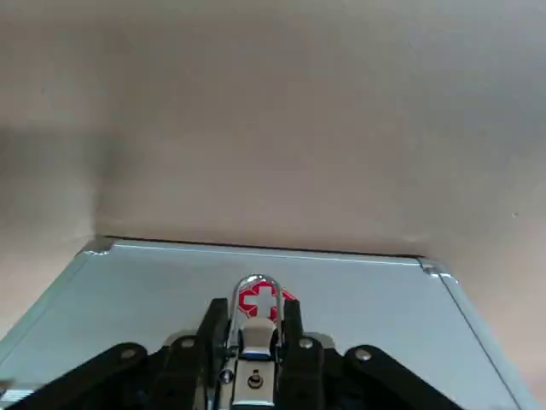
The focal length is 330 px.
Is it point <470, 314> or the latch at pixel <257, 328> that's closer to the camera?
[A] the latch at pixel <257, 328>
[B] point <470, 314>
A
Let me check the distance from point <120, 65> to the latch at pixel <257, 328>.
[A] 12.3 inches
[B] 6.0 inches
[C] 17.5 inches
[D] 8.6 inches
B
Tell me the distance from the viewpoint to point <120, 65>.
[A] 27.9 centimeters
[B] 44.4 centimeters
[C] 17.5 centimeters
C
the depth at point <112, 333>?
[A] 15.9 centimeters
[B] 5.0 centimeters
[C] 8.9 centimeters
A
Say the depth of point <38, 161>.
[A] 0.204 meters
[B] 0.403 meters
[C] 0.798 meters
A
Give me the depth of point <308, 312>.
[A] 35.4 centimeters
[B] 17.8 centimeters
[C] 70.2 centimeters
B
